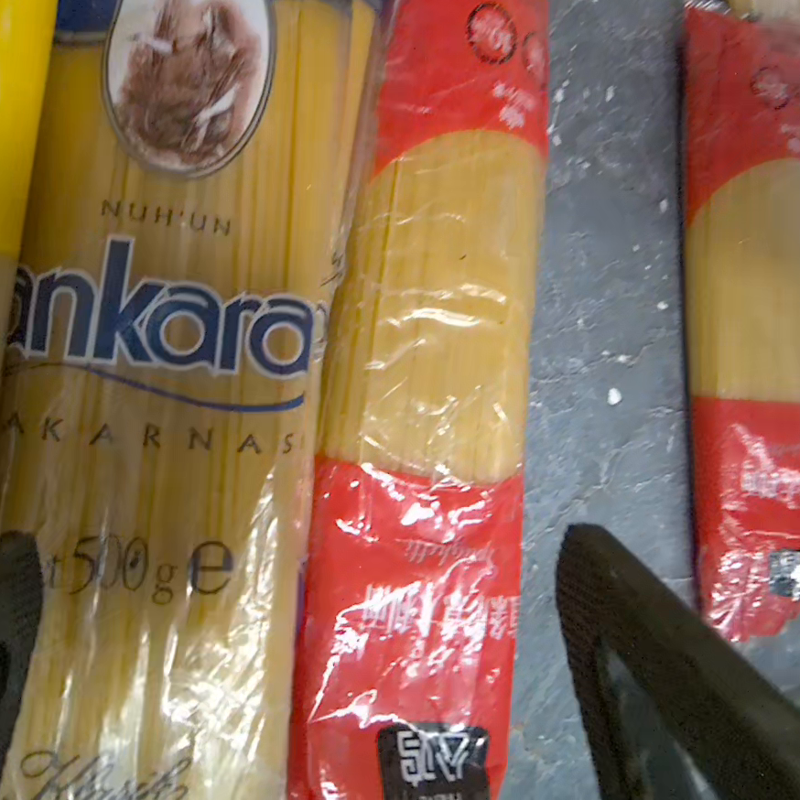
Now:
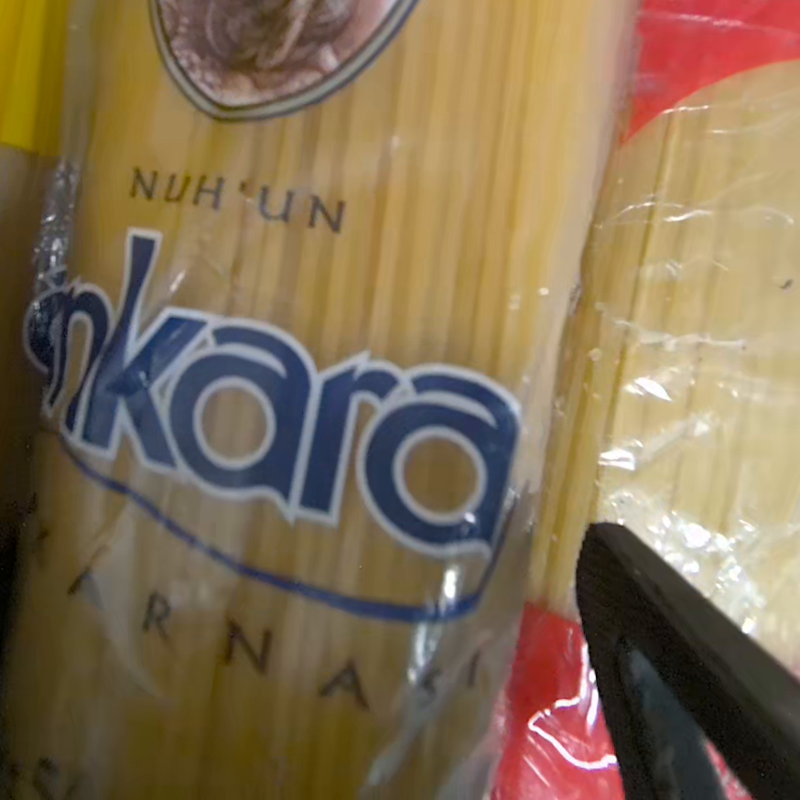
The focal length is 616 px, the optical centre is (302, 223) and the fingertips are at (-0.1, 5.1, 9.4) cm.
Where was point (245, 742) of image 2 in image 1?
[205, 477]
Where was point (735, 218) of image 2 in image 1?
[434, 220]
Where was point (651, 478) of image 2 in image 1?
[395, 374]
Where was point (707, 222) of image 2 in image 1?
[418, 223]
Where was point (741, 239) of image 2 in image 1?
[438, 232]
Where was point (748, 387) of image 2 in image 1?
[447, 317]
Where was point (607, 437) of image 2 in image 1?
[369, 354]
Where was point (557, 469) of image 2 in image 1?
[341, 374]
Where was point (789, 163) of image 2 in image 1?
[462, 188]
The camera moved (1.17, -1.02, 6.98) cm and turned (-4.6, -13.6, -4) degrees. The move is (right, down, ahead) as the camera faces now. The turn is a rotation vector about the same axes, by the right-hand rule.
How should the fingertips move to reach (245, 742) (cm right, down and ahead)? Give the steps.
In image 1: (205, 477)
Lens distortion: small
Corrected for the turn = (205, 477) rotated by (4.6, 13.6, 4) degrees = (338, 416)
Shift in y = 416 - 742 = -326 px
Pixels from centre = 416 - 223 = 193 px
Depth = (focal length * move down - pixels from centre * move ahead) / shift = (616 * (-1.02) - 193 * 6.98) / (-326) = (-628.32 - 1347.14) / (-326) = -1975.46 / (-326) = 6.1 cm
Right of the camera ~ -0.6 cm
Down from the camera ~ 4.8 cm
Offset = (right, down, depth) - fingertips = (-0.6, 4.8, 6.1) - (-0.1, 5.1, 9.4) = (-0.5, -0.3, -3.3) cm
Is that point where the fingertips would close? maybe
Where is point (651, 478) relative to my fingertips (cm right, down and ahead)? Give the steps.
In image 1: (395, 374)
Lens distortion: small
Corrected for the turn = (395, 374) rotated by (4.6, 13.6, 4) degrees = (540, 342)
Shift in y = 342 - 478 = -136 px
Pixels from centre = 342 - 223 = 119 px
Depth = (focal length * move down - pixels from centre * move ahead) / shift = (616 * (-1.02) - 119 * 6.98) / (-136) = (-628.32 - 830.62) / (-136) = -1458.94 / (-136) = 10.7 cm
Right of the camera ~ 6.1 cm
Down from the camera ~ 4.2 cm
Offset = (right, down, depth) - fingertips = (6.1, 4.2, 10.7) - (-0.1, 5.1, 9.4) = (6.2, -0.9, 1.3) cm
Is that point where the fingertips would close? no
